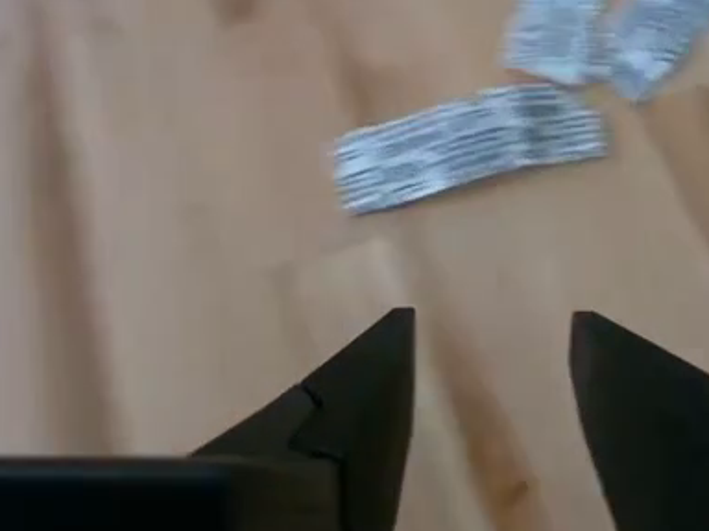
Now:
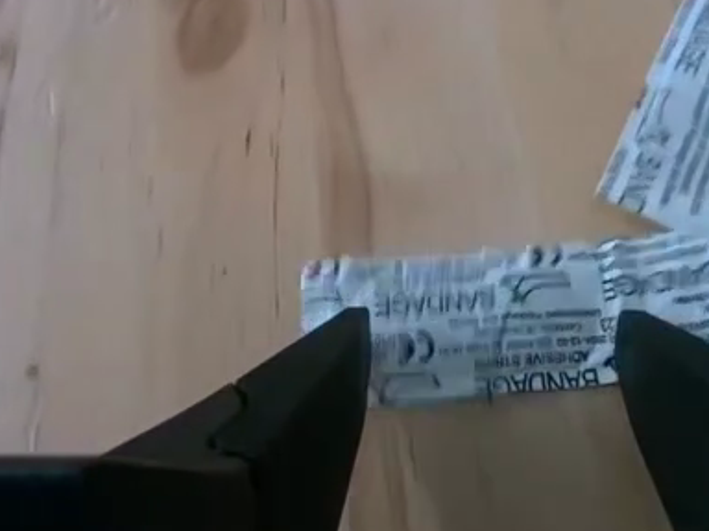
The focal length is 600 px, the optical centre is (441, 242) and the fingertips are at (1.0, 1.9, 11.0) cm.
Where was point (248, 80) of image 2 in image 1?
[272, 24]
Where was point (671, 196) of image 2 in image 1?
[543, 59]
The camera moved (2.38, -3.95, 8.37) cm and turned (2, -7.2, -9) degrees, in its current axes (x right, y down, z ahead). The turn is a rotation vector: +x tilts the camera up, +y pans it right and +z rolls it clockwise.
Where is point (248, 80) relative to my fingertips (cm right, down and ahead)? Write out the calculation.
In image 1: (272, 24)
Lens distortion: small
With the camera's turn undone = (272, 24) rotated by (-2, 7.2, 9) degrees = (385, 35)
Disparity in x = 385 - 248 = 137 px
Pixels from centre = 385 - 441 = -56 px
Depth = (focal length * move right - pixels from centre * move ahead) / disparity = (600 * 2.38 - (-56) * 8.37) / 137 = (1428 - (-468.72)) / 137 = 1896.72 / 137 = 13.8 cm
Right of the camera = (x - centre x) * depth / focal length = (248 - 441) * 13.8 / 600 = -4.4 cm
Down from the camera = (y - centre y) * depth / focal length = (80 - 242) * 13.8 / 600 = -3.7 cm
Offset = (right, down, depth) - fingertips = (-4.4, -3.7, 13.8) - (1.0, 1.9, 11.0) = (-5.4, -5.6, 2.8) cm
Between the fingers? no
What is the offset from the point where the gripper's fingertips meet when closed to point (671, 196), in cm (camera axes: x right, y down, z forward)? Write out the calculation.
In image 1: (543, 59)
Lens distortion: small
With the camera's turn undone = (543, 59) rotated by (-2, 7.2, 9) degrees = (648, 101)
Disparity in y = 101 - 196 = -95 px
Pixels from centre = 101 - 242 = -141 px
Depth = (focal length * move down - pixels from centre * move ahead) / disparity = (600 * (-3.95) - (-141) * 8.37) / (-95) = (-2370 - (-1180.17)) / (-95) = -1189.83 / (-95) = 12.5 cm
Right of the camera = (x - centre x) * depth / focal length = (671 - 441) * 12.5 / 600 = 4.8 cm
Down from the camera = (y - centre y) * depth / focal length = (196 - 242) * 12.5 / 600 = -1.0 cm
Offset = (right, down, depth) - fingertips = (4.8, -1.0, 12.5) - (1.0, 1.9, 11.0) = (3.8, -2.9, 1.5) cm
Between the fingers? no
